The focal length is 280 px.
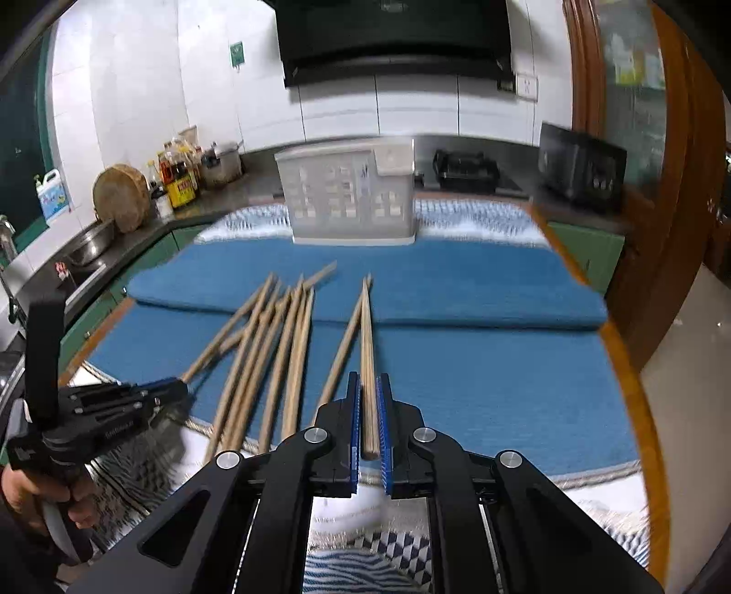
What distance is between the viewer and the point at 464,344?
0.25 metres

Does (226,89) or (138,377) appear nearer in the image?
(138,377)

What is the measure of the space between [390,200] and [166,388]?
336 mm

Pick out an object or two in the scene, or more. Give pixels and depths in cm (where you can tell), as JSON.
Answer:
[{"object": "black appliance", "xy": [580, 165], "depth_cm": 52.7}, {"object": "stove", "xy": [466, 169], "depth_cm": 77.5}, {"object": "folded blue towel", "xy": [457, 283], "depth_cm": 30.3}, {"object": "round chopping board", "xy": [121, 197]}, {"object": "basket", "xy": [352, 201], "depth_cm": 36.2}]

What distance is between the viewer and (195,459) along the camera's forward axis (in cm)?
17.5

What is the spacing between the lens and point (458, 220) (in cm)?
44.2

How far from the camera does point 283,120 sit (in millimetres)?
995

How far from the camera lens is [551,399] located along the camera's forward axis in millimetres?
189

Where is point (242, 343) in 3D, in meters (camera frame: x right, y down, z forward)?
(-0.118, 0.031, 0.254)

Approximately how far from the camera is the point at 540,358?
0.22 meters

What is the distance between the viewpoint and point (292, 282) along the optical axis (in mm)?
340

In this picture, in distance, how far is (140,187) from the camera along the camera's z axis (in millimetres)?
709

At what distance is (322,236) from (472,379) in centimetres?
29.7

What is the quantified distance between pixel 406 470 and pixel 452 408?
148 mm

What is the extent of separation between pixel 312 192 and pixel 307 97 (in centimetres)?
93.2

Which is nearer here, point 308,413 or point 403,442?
point 403,442

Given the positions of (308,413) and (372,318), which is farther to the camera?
(372,318)

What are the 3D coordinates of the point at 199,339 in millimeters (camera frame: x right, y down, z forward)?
(-190, 33, 285)
